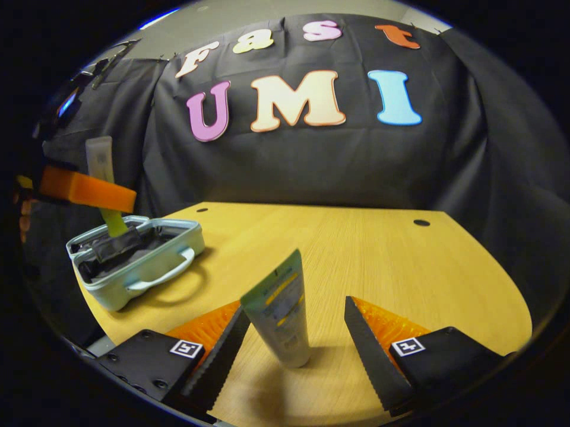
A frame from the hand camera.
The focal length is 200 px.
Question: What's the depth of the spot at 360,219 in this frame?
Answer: 592 millimeters

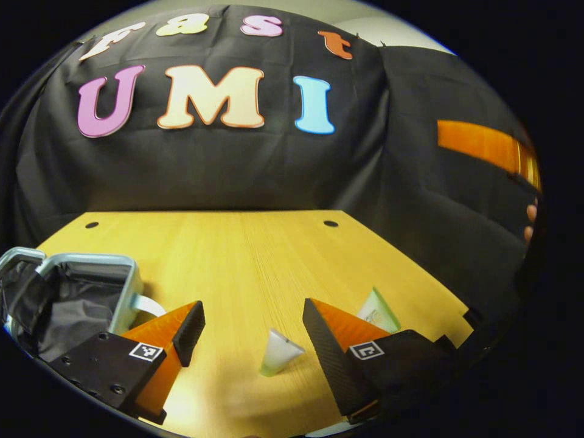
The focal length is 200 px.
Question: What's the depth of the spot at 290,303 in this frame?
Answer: 314 millimeters

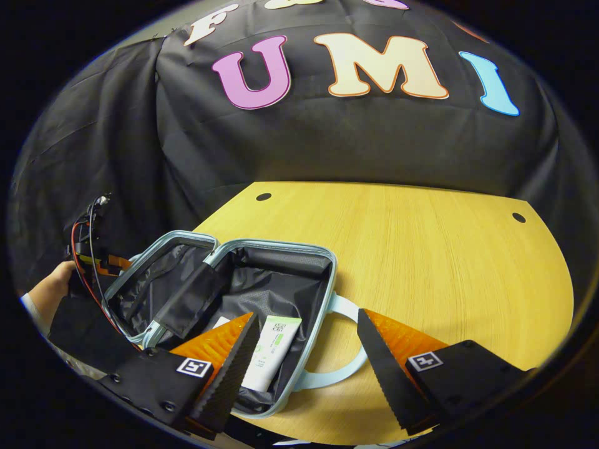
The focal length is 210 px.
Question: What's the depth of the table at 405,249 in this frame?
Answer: 384 millimeters

